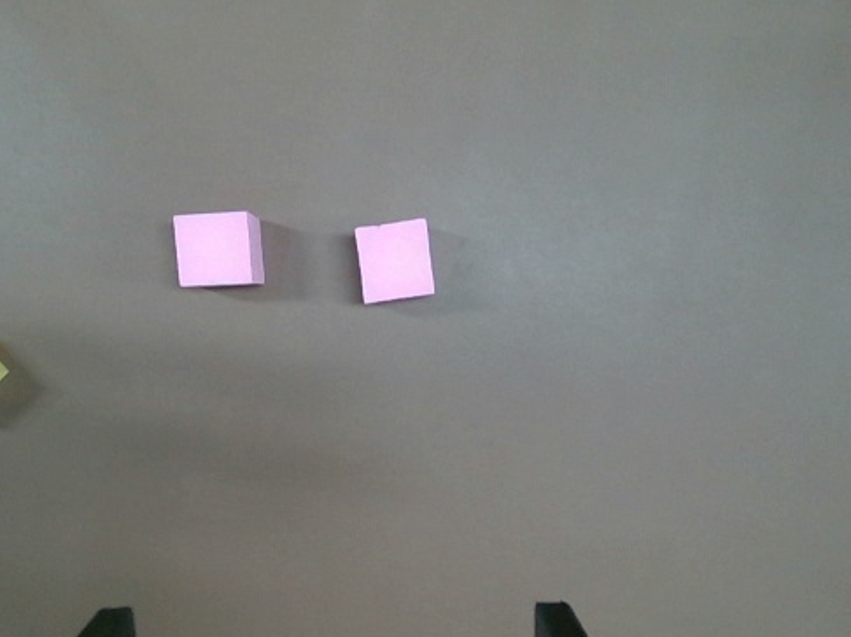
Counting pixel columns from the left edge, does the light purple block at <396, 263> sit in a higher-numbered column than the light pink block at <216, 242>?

yes

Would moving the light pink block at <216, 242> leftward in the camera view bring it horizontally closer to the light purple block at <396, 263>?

no

